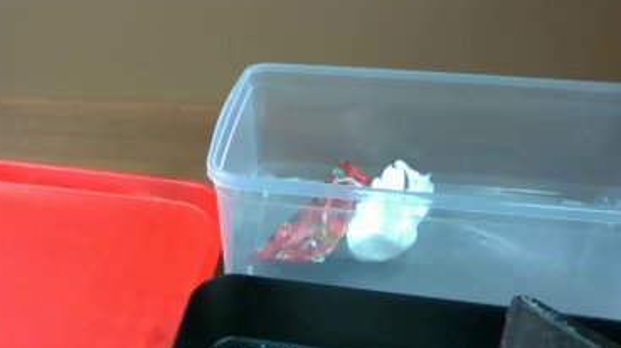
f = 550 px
Tell me which way, left or right, the TCP should go for the black tray at column 283, row 313.
(1) right (2) left
1
Which side would I find the red tray at column 78, row 249 on relative to my fingers, left or right?
(1) right (2) left
2
If the end effector travels 85 millimeters straight along where it's pointed, does it stop short of the black tray at column 283, row 313?
(1) Yes (2) No
1
